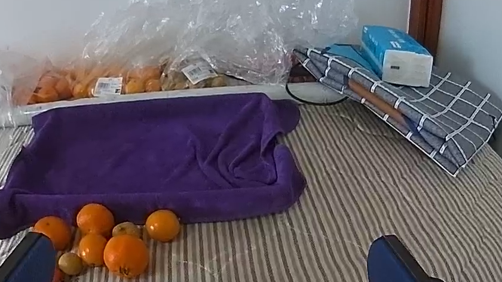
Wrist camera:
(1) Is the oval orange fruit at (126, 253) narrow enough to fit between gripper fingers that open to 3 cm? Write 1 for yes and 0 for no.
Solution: 0
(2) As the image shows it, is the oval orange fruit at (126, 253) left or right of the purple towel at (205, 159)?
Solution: Left.
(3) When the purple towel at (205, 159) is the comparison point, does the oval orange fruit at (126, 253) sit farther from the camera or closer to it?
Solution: Closer.
